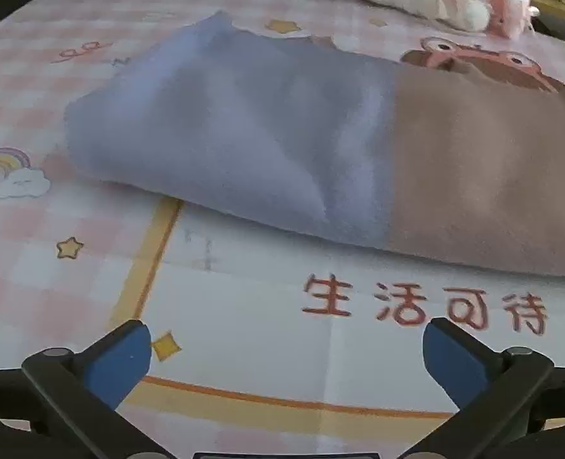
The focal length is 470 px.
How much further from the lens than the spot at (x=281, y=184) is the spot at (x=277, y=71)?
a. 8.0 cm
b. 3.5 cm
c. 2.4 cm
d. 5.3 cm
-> a
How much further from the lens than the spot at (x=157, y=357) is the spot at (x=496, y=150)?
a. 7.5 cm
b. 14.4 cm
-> a
